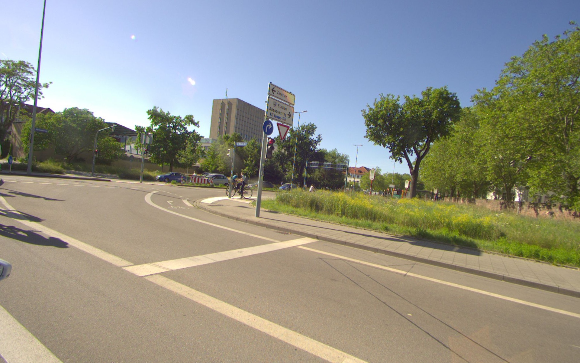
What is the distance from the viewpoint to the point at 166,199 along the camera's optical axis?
51.7 feet

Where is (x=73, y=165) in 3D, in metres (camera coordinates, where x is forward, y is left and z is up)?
(41.87, 30.65, 3.29)

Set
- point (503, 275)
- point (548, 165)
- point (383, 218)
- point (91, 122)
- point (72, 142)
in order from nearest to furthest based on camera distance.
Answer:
1. point (503, 275)
2. point (383, 218)
3. point (548, 165)
4. point (91, 122)
5. point (72, 142)

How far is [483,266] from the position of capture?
25.8 ft

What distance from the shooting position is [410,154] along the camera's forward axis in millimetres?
25665

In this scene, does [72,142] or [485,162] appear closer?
[485,162]

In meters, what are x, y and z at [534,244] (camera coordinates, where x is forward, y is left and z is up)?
(10.50, -8.57, -1.85)

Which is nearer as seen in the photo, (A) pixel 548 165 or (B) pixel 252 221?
(B) pixel 252 221

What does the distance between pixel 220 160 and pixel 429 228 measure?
63230 millimetres

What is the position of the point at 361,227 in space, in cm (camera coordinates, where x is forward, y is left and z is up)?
(1200, -283, -148)

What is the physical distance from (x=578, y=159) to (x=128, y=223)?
1277 inches

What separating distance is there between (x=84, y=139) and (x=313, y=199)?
117 ft

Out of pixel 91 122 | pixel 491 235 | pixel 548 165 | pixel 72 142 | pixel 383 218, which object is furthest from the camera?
pixel 72 142

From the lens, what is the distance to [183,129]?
55659 millimetres

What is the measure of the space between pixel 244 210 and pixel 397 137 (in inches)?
633

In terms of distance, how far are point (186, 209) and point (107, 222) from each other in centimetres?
518

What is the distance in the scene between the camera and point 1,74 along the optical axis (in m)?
49.0

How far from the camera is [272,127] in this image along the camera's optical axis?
40.1ft

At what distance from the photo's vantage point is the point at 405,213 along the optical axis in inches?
530

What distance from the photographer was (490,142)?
110 ft

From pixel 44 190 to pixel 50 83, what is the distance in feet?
189

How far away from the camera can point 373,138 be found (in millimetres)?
26040

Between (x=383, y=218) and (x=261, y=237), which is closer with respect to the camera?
(x=261, y=237)
